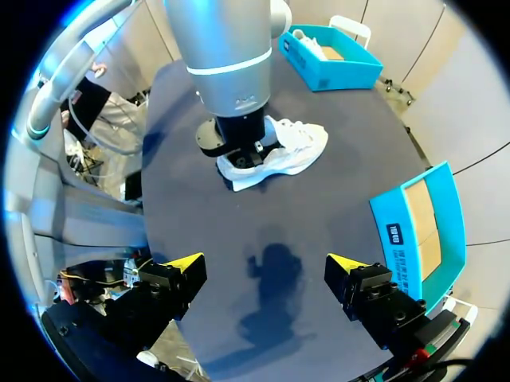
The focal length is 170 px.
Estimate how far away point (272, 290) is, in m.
0.366
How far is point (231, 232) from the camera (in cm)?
40.1
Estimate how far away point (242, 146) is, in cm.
27.1
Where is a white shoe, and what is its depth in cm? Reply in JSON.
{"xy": [304, 141], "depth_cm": 36.8}
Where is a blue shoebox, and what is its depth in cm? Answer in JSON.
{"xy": [358, 72], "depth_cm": 40.4}
